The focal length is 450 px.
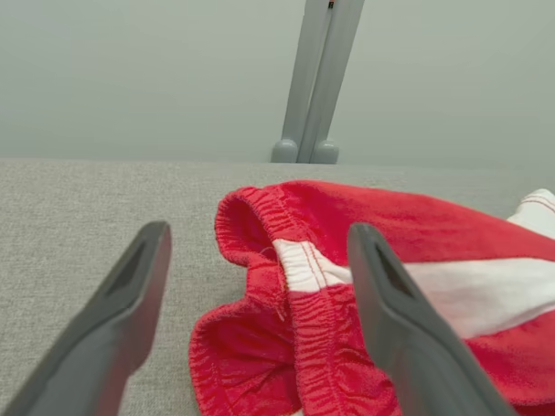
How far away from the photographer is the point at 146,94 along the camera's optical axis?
0.602 metres

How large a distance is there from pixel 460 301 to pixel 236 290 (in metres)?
0.116

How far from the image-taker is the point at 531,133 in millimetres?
774

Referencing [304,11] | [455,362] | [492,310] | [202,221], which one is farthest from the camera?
[304,11]

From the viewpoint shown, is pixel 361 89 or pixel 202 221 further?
pixel 361 89

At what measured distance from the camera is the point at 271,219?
0.182 metres

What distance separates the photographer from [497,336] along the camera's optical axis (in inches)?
6.87

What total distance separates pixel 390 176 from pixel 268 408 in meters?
0.264

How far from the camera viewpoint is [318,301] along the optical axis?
172mm

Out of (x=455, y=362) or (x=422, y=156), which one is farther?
(x=422, y=156)

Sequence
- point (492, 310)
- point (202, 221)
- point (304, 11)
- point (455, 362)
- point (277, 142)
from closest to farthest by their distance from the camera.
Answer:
point (455, 362)
point (492, 310)
point (202, 221)
point (304, 11)
point (277, 142)

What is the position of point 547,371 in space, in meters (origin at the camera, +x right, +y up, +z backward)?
(0.100, -0.061, -0.169)

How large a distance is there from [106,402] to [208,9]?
563 mm

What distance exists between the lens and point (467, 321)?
0.580ft

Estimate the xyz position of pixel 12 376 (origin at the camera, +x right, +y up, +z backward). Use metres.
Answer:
(-0.116, -0.074, -0.186)

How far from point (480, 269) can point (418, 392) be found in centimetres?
12.4

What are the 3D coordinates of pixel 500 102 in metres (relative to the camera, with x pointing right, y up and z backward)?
(0.352, 0.167, -0.722)

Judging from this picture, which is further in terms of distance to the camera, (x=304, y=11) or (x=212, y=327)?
(x=304, y=11)

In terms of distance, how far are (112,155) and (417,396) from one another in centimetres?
64.2

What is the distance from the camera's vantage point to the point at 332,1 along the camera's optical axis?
0.583 metres

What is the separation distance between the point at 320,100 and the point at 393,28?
0.442 ft

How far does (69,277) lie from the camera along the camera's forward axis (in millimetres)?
235

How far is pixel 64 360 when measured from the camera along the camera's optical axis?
0.065 metres
